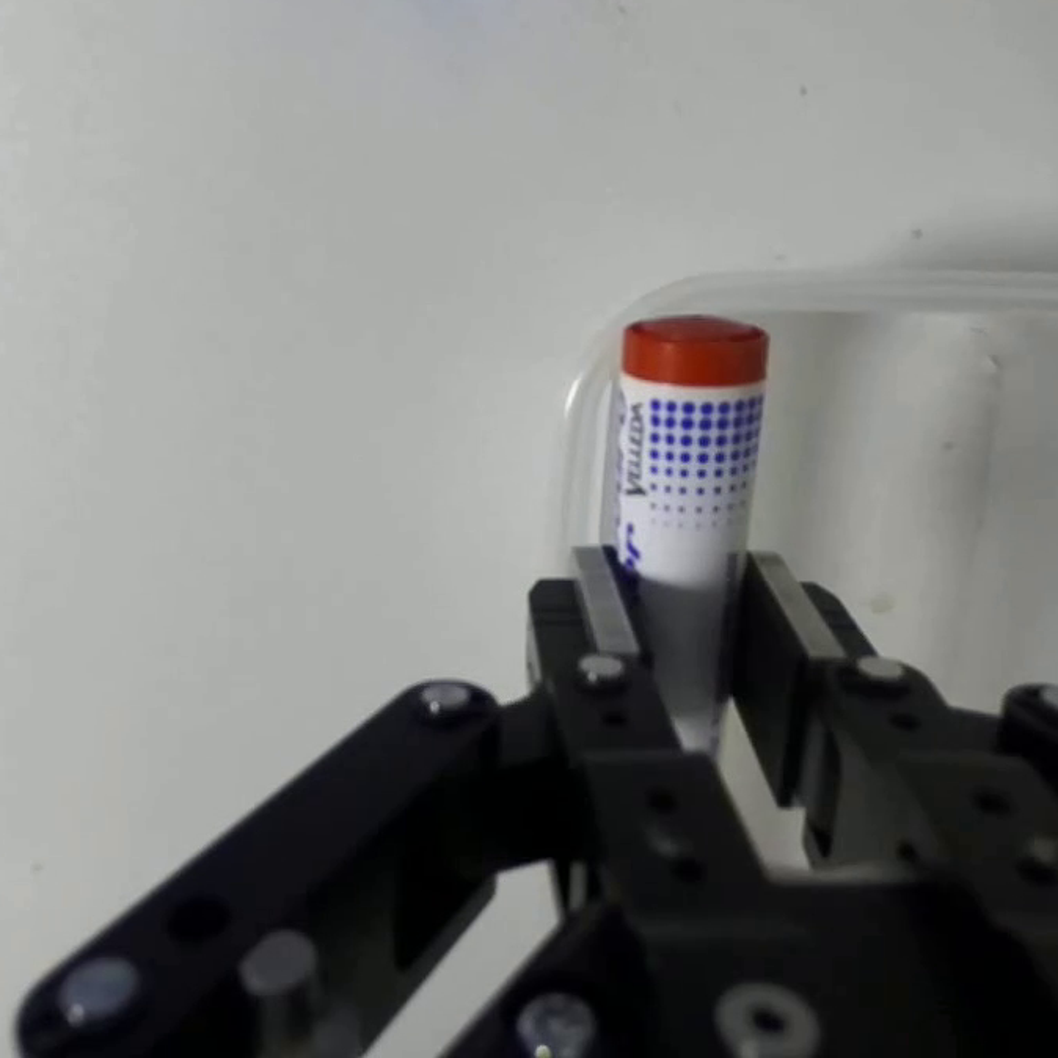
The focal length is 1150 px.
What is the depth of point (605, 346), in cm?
24.2
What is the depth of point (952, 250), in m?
0.235
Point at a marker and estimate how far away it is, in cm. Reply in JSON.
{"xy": [694, 357], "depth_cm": 15.0}
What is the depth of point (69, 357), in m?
0.243
